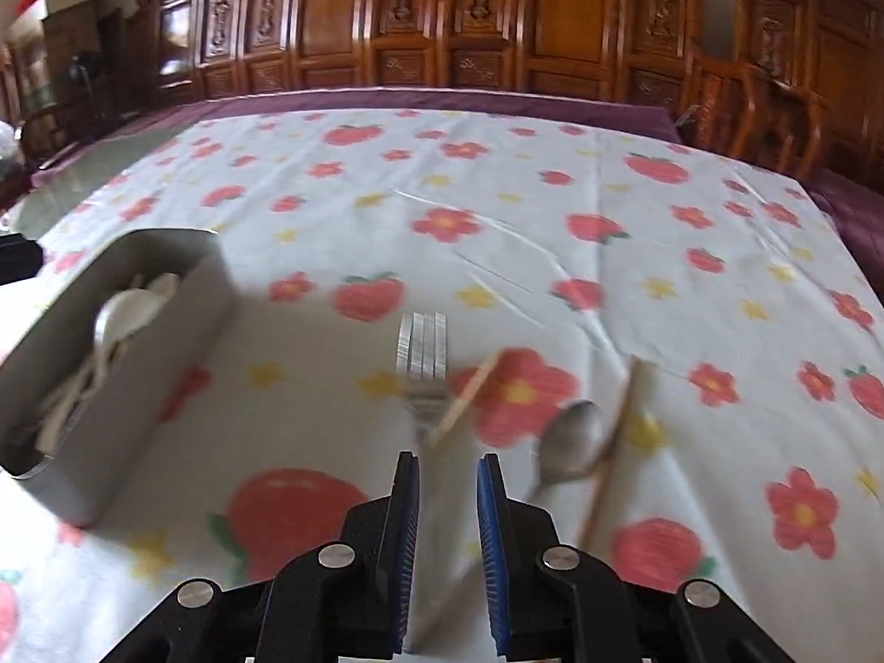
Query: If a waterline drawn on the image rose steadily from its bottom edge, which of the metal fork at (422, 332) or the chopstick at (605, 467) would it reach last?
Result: the metal fork
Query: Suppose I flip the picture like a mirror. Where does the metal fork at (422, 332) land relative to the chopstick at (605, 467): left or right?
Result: right
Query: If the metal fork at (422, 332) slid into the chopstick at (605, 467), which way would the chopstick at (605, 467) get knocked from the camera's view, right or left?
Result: right
